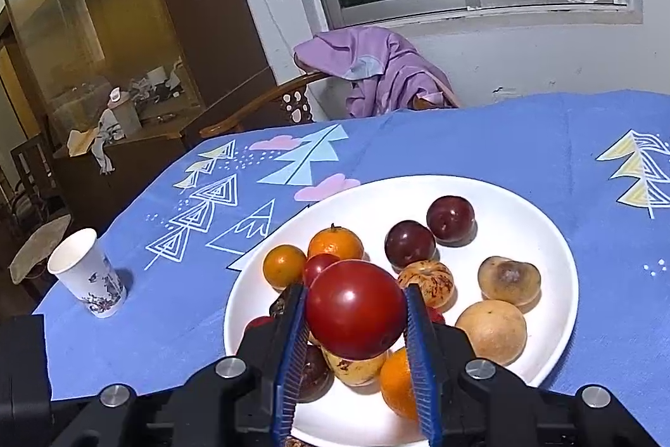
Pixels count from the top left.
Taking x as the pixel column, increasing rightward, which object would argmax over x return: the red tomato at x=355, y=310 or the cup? the red tomato
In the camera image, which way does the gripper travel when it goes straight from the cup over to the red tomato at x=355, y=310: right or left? right
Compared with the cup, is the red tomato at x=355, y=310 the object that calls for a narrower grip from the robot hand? yes
